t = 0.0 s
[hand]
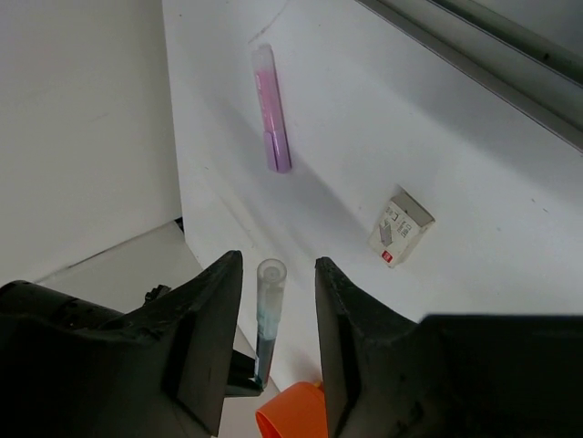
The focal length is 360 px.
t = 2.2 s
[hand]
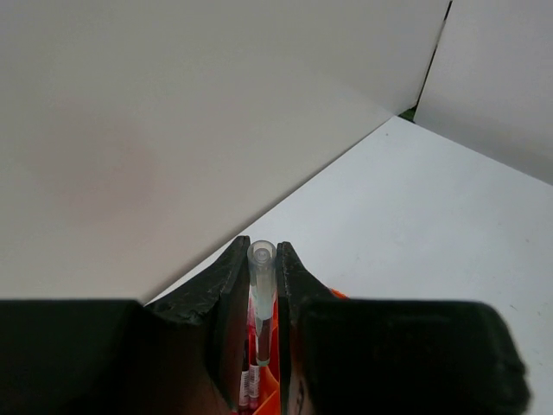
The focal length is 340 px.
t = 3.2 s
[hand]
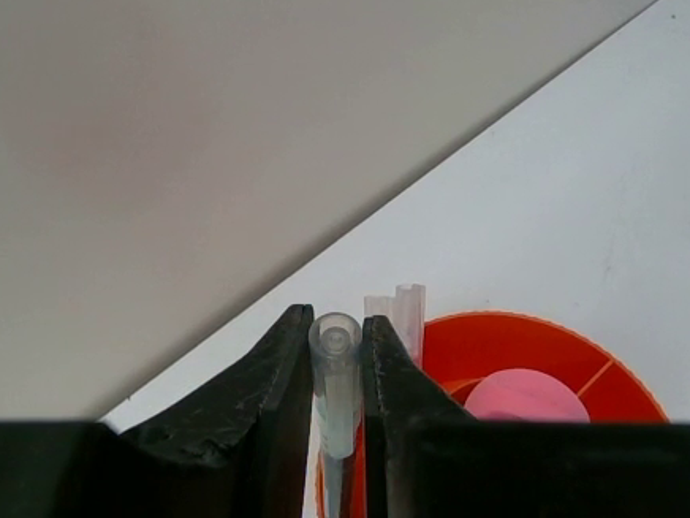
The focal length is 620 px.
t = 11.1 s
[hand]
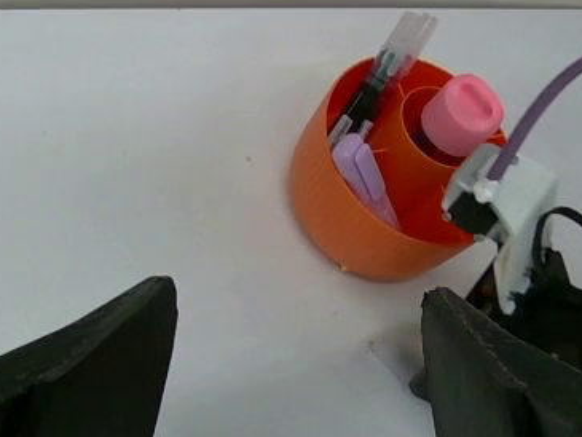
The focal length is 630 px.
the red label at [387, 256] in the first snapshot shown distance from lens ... 278 mm
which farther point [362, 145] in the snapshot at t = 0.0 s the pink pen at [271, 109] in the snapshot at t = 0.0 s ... the pink pen at [271, 109] in the snapshot at t = 0.0 s
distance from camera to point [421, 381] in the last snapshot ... 446 mm
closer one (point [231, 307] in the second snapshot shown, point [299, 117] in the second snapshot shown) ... point [231, 307] in the second snapshot shown
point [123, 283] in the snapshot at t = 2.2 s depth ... 373 mm
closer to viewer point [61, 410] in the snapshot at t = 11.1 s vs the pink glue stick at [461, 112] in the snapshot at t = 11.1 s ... point [61, 410] in the snapshot at t = 11.1 s
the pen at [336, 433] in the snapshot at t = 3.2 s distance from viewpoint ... 157 mm
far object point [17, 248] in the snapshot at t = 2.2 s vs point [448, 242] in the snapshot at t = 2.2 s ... point [448, 242] in the snapshot at t = 2.2 s
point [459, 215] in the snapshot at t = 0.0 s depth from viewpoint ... 229 mm
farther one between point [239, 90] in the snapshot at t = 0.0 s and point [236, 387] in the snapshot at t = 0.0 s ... point [239, 90] in the snapshot at t = 0.0 s
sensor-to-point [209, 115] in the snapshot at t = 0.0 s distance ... 485 mm
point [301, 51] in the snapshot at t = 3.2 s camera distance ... 318 mm
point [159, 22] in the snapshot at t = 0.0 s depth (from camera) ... 554 mm
